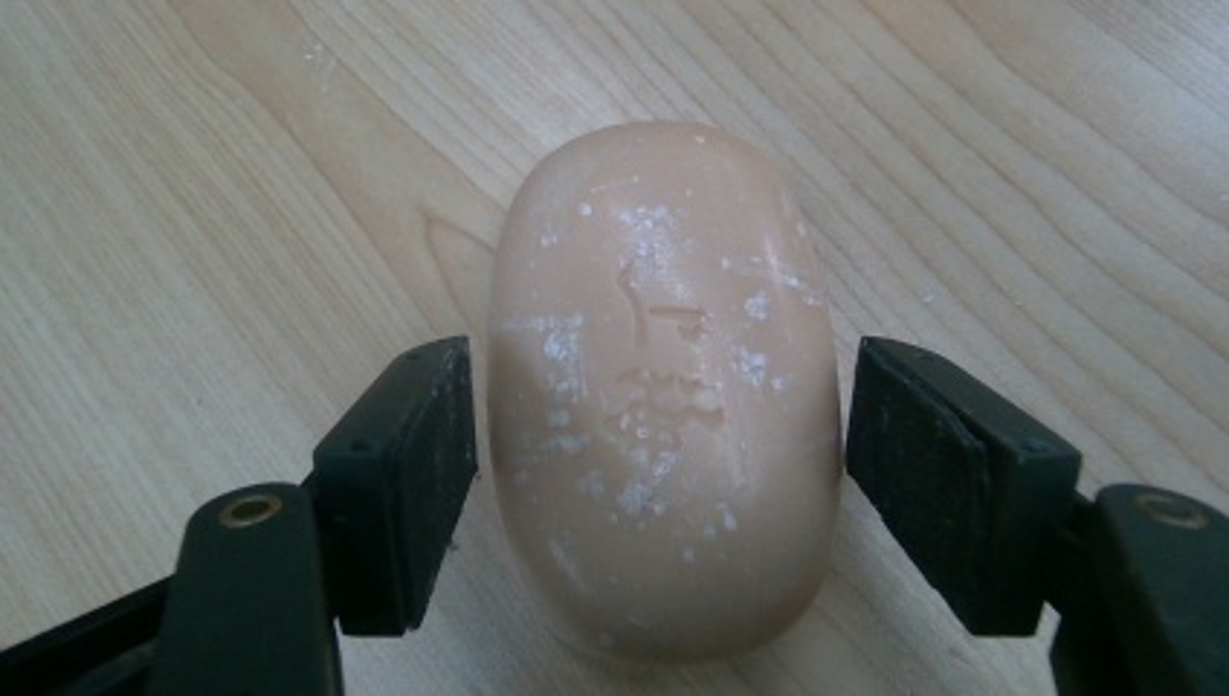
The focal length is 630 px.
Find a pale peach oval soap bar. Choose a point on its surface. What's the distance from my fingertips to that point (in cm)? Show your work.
Where the fingertips would meet: at (663, 384), depth ≈ 11.2 cm
Pale peach oval soap bar: at (662, 404), depth ≈ 8.0 cm
Forward = object depth − fingertip depth = 8.0 − 11.2 = -3.2 cm
Right of the fingertips ≈ -0.3 cm
Down from the fingertips ≈ 0.1 cm
Straight-line distance = √(forward² + right² + down²) = √((-3.2)² + (-0.3)² + 0.1²) = 3.2 cm
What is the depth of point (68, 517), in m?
0.128
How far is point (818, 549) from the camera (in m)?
0.082
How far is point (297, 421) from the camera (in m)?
0.127
